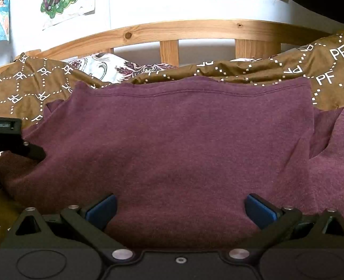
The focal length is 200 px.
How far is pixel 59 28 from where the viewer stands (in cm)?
54.1

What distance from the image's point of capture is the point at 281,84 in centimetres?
21.5

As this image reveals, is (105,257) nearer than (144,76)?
Yes

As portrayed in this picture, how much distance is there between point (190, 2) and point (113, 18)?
0.763ft

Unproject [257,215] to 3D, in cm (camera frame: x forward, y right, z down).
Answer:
(10.4, 5.1, 4.4)

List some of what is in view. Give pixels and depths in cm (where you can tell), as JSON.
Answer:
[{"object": "wooden headboard", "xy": [179, 28], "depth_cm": 43.5}, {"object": "patterned white pillow", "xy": [104, 67], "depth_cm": 46.3}, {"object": "maroon T-shirt", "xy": [179, 140]}, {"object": "sleeve", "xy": [343, 157]}]

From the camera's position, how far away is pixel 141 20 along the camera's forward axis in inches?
19.62

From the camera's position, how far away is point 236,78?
29.6 cm

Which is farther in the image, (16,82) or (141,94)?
(16,82)

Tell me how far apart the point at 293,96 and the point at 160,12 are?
451 millimetres

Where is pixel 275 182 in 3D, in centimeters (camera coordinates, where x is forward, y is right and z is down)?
(14.4, 8.4, 3.3)

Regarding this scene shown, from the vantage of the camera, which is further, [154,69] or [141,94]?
[154,69]

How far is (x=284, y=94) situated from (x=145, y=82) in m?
0.26

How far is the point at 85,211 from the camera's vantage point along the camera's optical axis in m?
0.09

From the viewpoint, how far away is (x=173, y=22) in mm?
431

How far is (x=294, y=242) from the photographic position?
0.175ft

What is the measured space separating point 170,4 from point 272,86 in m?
0.42

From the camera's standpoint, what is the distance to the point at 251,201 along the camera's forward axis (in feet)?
0.38
